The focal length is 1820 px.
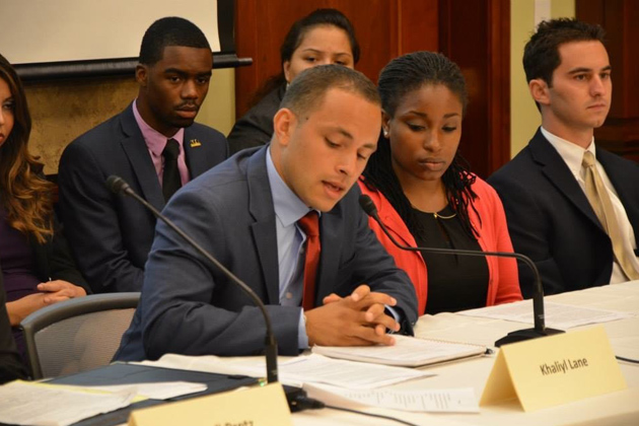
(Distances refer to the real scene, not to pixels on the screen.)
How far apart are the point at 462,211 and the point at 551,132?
55.1 inches

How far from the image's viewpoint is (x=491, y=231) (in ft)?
18.4

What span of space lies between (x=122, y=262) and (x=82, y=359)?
1.64 metres

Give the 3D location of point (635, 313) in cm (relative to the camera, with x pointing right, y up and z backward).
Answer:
(81, -26, -464)

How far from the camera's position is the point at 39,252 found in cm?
590

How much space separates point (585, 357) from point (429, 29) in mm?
6235

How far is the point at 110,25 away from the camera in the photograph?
7275 mm

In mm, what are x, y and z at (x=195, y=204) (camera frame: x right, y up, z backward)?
(-277, 19, -4055)

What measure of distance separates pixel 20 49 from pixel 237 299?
303 cm

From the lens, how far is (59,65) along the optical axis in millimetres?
6969

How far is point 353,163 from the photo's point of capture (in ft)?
13.6

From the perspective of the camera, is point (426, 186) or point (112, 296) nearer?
point (112, 296)

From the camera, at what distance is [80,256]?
6.14 m

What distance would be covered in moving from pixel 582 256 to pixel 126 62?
2.03 m

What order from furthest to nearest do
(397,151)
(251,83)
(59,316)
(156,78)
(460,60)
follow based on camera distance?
(460,60) > (251,83) > (156,78) > (397,151) > (59,316)

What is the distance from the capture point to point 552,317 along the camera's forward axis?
14.6 ft

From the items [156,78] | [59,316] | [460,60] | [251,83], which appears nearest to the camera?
[59,316]

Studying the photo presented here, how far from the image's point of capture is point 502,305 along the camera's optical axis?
4904 millimetres

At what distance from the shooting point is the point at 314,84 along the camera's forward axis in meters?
4.22

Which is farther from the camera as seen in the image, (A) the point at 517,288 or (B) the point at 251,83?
(B) the point at 251,83

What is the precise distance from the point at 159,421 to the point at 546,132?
14.7 ft

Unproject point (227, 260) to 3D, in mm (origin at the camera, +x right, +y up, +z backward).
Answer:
(-206, -106, -4080)

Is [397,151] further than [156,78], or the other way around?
[156,78]
